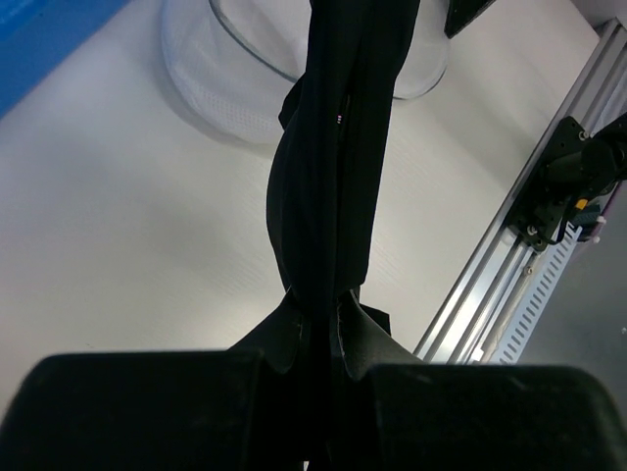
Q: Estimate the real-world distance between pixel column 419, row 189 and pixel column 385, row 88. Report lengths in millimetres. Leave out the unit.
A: 357
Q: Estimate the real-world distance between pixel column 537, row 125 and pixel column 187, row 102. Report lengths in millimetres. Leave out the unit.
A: 464
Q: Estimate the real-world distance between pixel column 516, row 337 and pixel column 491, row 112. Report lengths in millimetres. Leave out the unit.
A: 294
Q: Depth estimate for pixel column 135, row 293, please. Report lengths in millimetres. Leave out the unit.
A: 345
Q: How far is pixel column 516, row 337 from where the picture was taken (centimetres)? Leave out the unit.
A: 48.4
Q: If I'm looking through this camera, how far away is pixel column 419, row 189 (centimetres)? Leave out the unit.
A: 45.6
